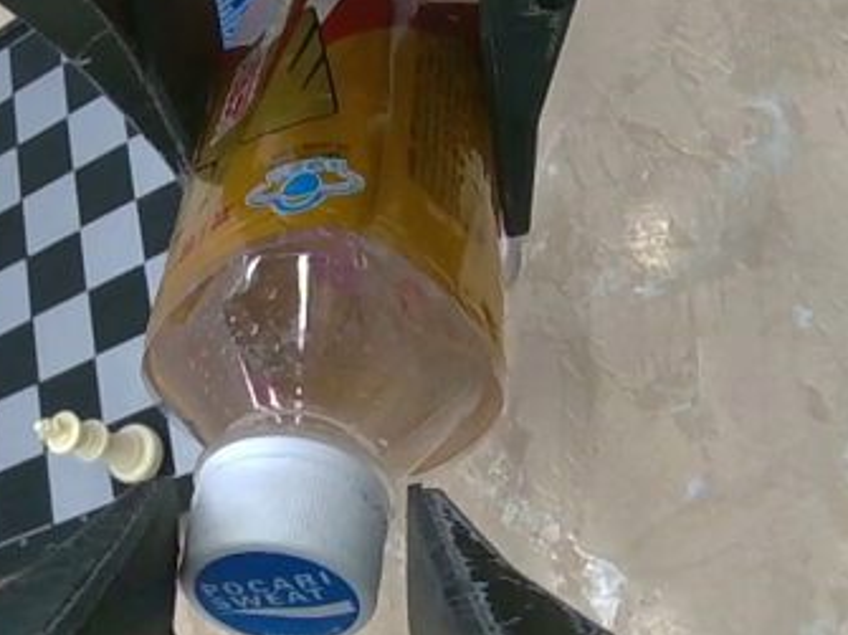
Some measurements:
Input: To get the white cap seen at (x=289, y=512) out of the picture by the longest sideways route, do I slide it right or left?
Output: Right
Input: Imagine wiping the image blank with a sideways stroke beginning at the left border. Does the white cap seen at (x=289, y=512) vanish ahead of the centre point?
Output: Yes
